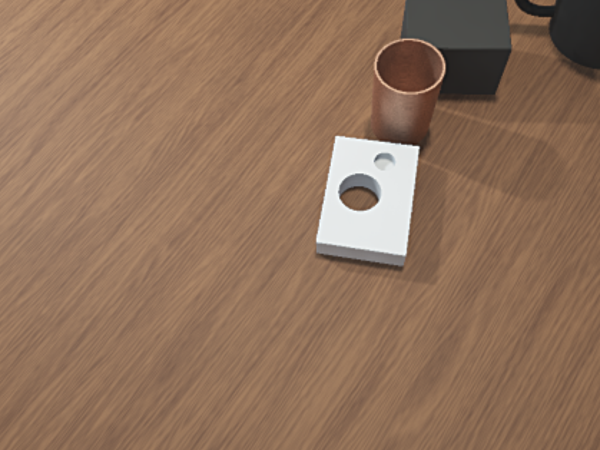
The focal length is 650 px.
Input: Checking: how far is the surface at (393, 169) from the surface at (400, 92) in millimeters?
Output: Around 65 mm
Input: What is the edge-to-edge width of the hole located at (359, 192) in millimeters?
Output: Around 34 mm
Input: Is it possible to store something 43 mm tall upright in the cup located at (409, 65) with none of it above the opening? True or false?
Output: True
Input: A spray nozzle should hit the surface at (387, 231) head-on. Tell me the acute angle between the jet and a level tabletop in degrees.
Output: Around 90 deg
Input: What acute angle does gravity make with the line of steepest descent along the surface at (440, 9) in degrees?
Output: Around 90 deg
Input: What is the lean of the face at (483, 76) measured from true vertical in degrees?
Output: Around 0 deg
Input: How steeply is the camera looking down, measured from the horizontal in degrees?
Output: Around 64 deg
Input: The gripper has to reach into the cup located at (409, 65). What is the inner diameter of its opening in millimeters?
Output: Around 50 mm
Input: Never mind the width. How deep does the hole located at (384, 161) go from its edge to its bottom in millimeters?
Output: Around 8 mm
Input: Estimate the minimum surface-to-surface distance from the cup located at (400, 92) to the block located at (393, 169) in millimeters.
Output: Around 9 mm
